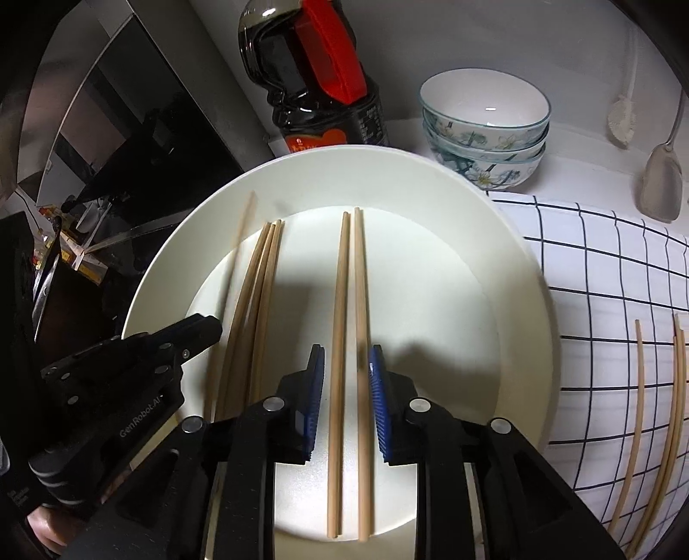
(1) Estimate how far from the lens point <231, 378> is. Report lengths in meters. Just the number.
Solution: 0.173
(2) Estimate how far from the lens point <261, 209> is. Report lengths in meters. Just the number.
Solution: 0.221
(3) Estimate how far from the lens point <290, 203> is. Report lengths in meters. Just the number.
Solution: 0.220
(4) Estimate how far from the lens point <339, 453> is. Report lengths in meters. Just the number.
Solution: 0.137
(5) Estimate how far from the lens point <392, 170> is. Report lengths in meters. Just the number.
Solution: 0.166
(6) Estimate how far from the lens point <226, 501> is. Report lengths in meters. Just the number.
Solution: 0.040
